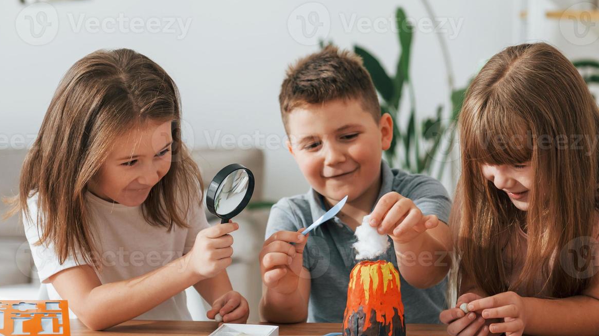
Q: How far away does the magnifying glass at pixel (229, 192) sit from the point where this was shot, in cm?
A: In this image, the depth of the magnifying glass at pixel (229, 192) is roughly 144.6 cm.
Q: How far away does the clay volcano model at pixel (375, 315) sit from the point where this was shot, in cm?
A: In this image, the depth of the clay volcano model at pixel (375, 315) is roughly 138.7 cm.
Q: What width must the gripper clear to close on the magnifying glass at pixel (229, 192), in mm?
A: The real width of the magnifying glass at pixel (229, 192) is roughly 75 mm.
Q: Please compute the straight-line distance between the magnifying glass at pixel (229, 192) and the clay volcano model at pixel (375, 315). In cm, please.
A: The distance from the magnifying glass at pixel (229, 192) to the clay volcano model at pixel (375, 315) is 26.0 cm.
